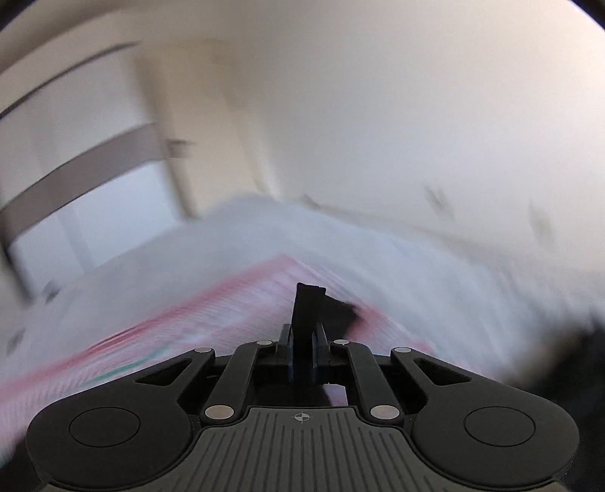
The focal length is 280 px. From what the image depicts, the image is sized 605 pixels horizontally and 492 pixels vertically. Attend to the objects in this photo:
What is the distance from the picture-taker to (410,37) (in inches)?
29.75

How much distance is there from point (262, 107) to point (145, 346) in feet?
6.574

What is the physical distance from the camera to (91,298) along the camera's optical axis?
757mm

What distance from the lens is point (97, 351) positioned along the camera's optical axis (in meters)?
0.454

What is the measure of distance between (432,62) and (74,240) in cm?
239.0

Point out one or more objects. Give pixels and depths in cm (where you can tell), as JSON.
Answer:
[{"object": "pale wall", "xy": [378, 113], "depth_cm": 111.4}, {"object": "black pants", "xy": [308, 307]}, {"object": "blanket", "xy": [170, 333], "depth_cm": 45.4}]

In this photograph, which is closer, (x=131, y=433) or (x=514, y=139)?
(x=131, y=433)

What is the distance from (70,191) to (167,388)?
2220 millimetres

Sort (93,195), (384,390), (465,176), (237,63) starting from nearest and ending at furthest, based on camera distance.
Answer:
(384,390) → (465,176) → (93,195) → (237,63)

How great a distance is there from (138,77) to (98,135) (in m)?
0.526

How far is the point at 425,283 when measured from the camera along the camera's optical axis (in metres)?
0.368

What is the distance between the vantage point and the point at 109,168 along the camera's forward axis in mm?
1541

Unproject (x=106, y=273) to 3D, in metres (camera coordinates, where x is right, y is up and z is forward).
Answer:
(-0.848, -0.043, 0.963)

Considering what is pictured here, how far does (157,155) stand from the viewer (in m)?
1.690

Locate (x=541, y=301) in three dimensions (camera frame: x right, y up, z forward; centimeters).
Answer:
(26.8, -4.5, 23.5)

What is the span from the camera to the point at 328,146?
153.3 cm

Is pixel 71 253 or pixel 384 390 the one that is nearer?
pixel 384 390

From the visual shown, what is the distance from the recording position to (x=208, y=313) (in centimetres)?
47.9
